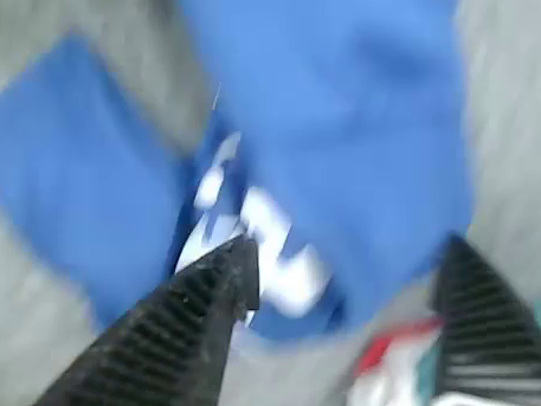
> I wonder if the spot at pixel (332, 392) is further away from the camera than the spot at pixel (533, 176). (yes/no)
yes
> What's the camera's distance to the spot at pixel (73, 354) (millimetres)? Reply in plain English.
263 millimetres.
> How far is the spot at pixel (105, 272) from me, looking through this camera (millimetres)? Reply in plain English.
Approximately 233 millimetres.
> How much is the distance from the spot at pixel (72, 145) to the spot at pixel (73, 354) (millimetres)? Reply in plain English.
Looks like 106 millimetres.
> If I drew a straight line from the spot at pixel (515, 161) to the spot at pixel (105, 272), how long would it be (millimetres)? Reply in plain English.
Best guess: 187 millimetres.
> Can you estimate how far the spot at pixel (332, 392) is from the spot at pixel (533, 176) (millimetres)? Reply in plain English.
I get 147 millimetres.
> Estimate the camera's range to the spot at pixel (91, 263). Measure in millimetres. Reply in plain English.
Looks like 231 millimetres.
